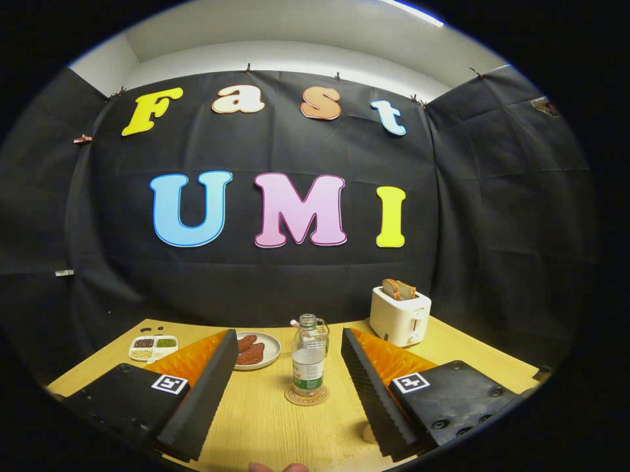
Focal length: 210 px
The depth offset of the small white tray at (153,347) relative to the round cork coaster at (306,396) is 71 millimetres.
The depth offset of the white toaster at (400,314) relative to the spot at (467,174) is -349 millimetres.
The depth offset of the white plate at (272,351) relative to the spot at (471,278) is -326 millimetres.
